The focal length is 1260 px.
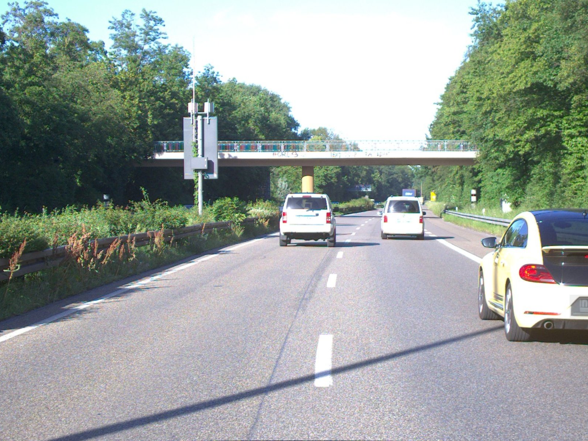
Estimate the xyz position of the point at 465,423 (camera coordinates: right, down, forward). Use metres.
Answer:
(1.20, 1.41, 8.82)

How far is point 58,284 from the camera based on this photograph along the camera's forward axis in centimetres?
1848

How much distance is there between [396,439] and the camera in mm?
8307

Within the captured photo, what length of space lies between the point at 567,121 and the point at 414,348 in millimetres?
45399

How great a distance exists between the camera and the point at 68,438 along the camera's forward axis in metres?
7.92

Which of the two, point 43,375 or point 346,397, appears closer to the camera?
point 346,397

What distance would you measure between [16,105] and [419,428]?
57.0m

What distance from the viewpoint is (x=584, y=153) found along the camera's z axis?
5665 centimetres

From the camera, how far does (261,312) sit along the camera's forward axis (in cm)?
1685

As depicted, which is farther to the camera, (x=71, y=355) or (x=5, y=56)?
(x=5, y=56)

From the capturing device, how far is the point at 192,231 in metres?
35.8

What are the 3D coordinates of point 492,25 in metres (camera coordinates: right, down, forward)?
(10.24, -10.01, 65.02)

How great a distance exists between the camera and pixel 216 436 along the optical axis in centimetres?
814

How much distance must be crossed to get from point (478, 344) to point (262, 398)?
4465mm

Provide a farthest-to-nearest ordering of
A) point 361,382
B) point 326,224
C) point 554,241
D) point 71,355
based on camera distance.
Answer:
point 326,224 > point 554,241 > point 71,355 > point 361,382

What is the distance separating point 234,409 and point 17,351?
3.83 m

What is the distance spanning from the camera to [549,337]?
12439mm

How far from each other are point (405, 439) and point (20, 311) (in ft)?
29.3

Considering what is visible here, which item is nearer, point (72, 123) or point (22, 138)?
point (22, 138)

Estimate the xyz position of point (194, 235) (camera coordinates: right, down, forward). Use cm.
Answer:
(-294, 44, 3712)

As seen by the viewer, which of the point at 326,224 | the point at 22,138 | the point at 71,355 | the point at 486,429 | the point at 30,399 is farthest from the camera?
the point at 22,138

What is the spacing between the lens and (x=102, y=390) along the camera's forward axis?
1003 centimetres

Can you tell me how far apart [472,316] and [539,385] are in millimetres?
6126
